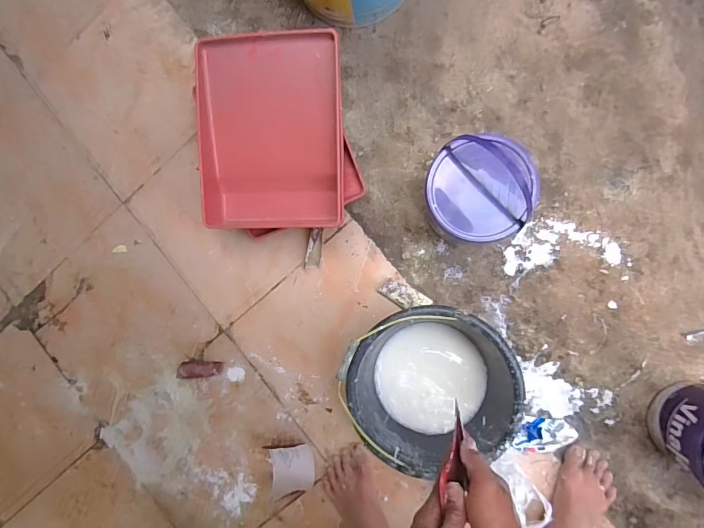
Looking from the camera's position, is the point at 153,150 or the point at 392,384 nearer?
the point at 392,384

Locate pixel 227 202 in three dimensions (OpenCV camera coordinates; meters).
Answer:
(-0.262, -0.128, 0.879)

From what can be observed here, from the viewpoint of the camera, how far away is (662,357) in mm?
844

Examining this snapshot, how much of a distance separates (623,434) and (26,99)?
1.575 metres

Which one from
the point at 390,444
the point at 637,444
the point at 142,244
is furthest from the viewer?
the point at 142,244

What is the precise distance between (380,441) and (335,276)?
36.0 centimetres

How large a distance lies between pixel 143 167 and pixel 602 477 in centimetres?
121.8

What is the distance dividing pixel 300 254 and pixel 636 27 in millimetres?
846

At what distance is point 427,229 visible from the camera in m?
0.911

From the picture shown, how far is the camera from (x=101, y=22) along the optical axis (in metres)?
1.018

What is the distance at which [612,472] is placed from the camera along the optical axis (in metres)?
0.846

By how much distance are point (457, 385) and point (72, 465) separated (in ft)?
3.204

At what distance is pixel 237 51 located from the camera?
79.8 centimetres

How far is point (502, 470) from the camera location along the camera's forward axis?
837 mm

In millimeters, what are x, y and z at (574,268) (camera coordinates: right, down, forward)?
(461, 11, 875)

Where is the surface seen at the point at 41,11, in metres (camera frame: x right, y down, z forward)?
(-0.756, -0.613, 1.018)

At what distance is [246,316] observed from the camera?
0.965 m

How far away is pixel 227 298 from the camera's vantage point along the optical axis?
975 mm

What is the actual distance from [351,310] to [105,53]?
85.8 cm

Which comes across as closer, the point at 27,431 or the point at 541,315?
the point at 541,315

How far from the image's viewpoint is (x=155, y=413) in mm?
999

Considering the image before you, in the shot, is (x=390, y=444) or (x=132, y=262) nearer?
(x=390, y=444)

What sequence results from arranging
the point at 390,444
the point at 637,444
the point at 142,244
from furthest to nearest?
the point at 142,244 → the point at 637,444 → the point at 390,444
